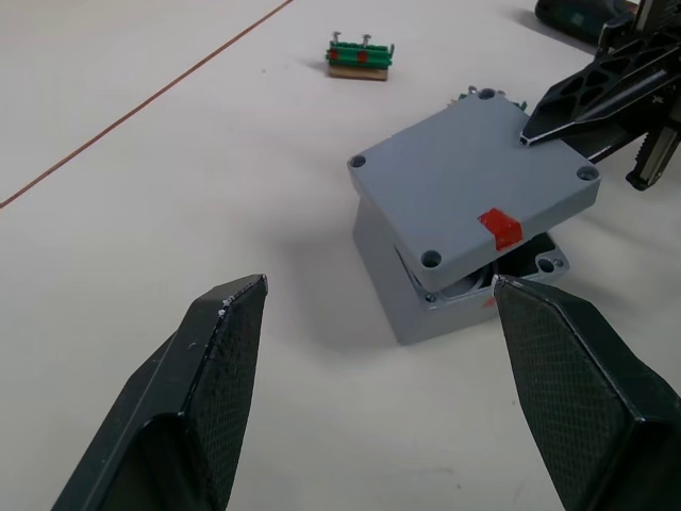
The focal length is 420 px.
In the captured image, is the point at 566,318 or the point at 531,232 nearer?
the point at 566,318

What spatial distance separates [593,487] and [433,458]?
0.12 meters

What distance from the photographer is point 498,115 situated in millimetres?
172

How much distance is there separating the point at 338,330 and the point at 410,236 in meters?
0.07

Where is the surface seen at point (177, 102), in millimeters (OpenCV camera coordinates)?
(-108, -100, 274)

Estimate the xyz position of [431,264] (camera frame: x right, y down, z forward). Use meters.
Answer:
(0.032, 0.004, 0.147)

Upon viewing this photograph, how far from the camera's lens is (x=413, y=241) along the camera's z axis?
0.489 feet

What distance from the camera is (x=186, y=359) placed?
0.203 feet

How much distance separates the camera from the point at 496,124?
6.67 inches

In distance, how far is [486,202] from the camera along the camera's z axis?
0.494ft

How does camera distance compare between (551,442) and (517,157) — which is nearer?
(551,442)

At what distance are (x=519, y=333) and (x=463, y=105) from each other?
0.12 meters

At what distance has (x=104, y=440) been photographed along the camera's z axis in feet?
0.17

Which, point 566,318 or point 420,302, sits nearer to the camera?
point 566,318

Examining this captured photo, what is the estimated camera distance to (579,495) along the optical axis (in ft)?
0.21

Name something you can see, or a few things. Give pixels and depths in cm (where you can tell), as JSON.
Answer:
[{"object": "flat grey square plastic lid", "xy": [470, 191], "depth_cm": 15.5}, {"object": "small hollow grey plastic box", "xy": [431, 295]}]

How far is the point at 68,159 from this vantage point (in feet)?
0.79

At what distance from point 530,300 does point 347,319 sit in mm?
128
